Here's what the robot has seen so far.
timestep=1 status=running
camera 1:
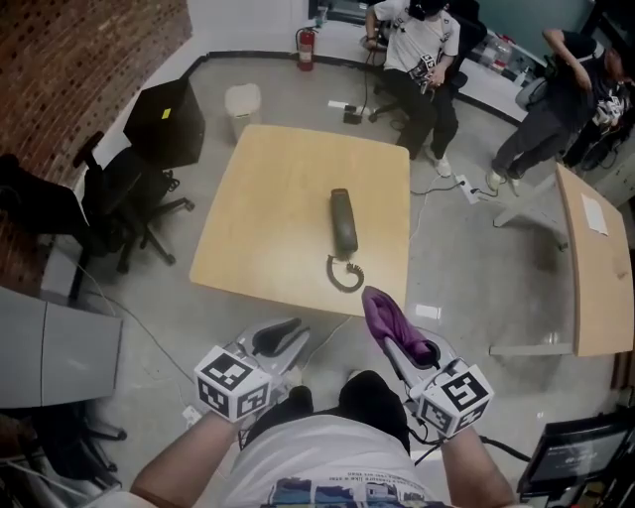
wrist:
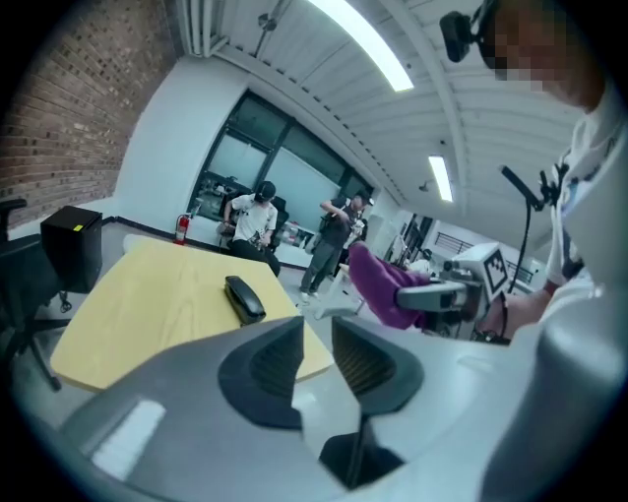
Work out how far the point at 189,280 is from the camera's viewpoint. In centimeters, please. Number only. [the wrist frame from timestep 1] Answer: 39
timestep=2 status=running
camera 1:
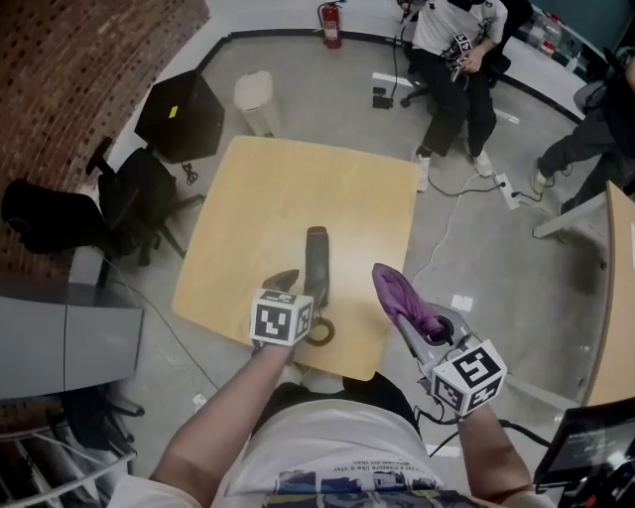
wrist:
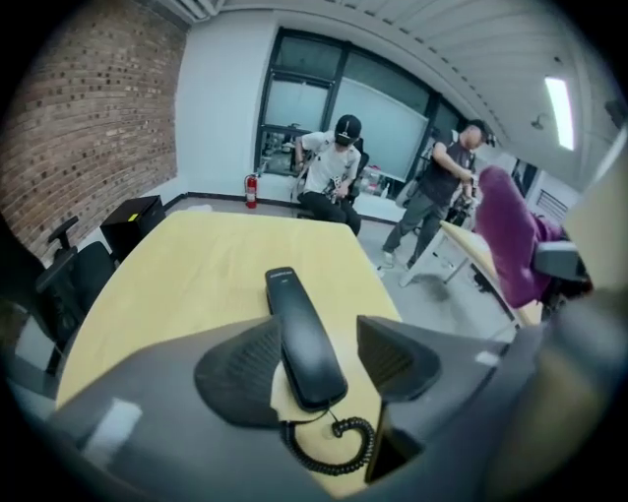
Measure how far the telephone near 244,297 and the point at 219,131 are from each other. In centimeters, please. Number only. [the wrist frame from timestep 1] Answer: 255
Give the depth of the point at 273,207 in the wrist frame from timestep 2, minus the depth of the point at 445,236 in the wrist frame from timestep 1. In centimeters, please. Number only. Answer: -183
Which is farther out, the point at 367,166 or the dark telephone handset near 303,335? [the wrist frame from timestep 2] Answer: point at 367,166
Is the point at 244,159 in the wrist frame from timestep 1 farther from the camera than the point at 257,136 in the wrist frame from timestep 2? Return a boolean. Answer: True
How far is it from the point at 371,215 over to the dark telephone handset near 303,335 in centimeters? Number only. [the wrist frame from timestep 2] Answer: 266
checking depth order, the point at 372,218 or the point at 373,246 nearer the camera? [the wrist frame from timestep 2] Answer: point at 373,246
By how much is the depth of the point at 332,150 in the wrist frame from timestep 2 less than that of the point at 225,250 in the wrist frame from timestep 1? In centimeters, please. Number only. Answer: 109
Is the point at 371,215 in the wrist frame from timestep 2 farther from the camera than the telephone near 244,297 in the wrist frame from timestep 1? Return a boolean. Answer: True
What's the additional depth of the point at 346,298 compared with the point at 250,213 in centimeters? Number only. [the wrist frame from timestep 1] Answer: 121
